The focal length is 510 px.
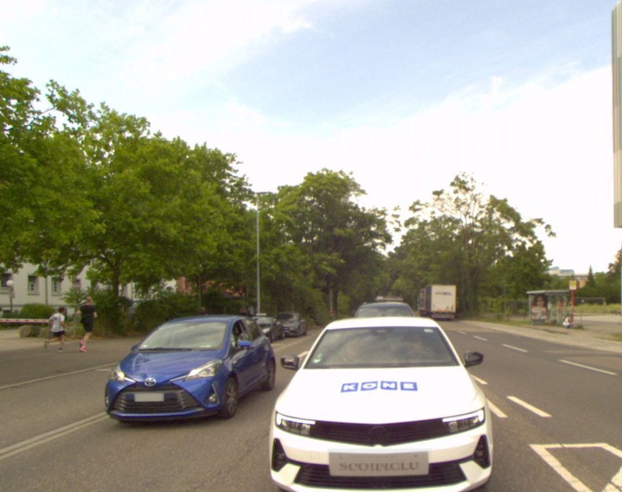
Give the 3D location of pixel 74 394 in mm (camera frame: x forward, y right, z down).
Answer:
(11153, -4781, 3129)

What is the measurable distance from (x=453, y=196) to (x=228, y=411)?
173 feet

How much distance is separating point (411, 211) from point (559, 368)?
45122mm

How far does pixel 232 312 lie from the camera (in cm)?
4474

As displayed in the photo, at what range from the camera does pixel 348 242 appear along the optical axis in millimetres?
56436

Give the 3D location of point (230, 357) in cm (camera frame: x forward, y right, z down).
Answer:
(790, -116, 172)

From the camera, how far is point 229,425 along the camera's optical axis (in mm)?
7318

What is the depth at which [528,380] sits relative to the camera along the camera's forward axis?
10.4 m

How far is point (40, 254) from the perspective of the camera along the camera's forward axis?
96.0ft

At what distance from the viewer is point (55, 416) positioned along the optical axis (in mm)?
8872

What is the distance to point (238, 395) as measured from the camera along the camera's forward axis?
7.89 metres

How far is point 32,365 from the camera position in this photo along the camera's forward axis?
1563cm

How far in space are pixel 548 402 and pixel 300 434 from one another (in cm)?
607

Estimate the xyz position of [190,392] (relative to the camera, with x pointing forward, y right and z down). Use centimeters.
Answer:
(689, -153, 195)

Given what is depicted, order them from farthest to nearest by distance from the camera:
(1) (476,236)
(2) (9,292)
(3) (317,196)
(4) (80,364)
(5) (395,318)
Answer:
(1) (476,236)
(3) (317,196)
(2) (9,292)
(4) (80,364)
(5) (395,318)

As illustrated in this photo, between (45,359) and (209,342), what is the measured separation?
9810 mm

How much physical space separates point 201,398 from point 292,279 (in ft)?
84.6

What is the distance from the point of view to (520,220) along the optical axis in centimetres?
5434

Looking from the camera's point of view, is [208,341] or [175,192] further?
[175,192]

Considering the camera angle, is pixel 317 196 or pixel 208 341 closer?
pixel 208 341

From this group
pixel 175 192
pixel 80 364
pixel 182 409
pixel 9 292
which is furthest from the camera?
pixel 9 292

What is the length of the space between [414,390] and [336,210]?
46.6 meters

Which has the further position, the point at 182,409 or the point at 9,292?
the point at 9,292
